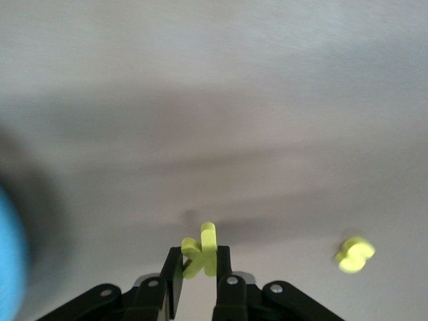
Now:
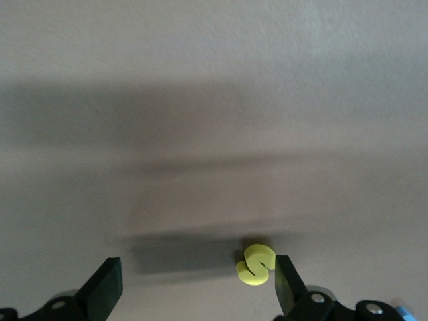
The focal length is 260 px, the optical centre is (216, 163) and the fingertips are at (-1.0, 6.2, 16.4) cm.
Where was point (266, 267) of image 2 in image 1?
[362, 255]
